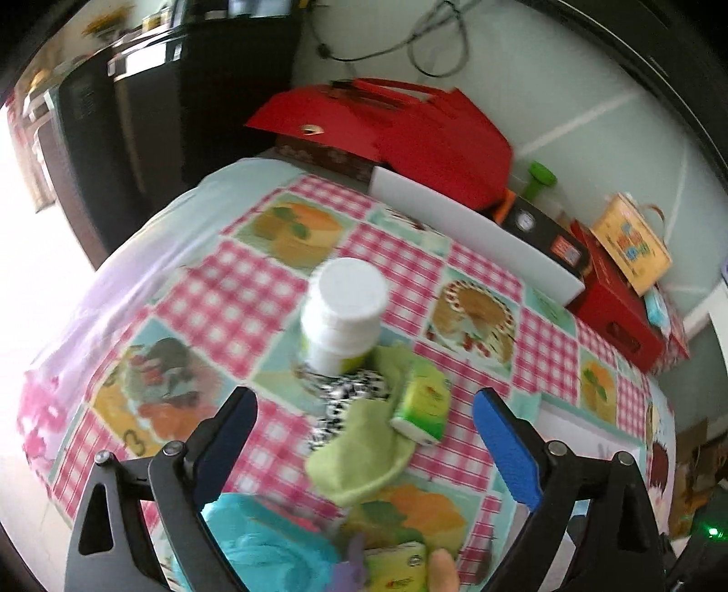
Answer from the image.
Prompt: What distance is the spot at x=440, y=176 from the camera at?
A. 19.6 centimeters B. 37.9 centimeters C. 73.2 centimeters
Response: B

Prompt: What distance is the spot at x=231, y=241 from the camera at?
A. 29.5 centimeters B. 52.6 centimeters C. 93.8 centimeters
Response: A

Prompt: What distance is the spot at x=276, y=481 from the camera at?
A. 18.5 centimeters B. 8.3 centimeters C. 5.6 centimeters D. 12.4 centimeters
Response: A

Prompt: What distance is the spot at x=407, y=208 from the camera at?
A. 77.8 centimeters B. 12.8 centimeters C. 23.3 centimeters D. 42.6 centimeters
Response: D

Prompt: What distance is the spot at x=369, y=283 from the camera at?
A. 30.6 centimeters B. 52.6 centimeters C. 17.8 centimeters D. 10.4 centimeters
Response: C

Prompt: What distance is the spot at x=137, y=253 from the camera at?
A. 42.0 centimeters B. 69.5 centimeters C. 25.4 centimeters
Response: C

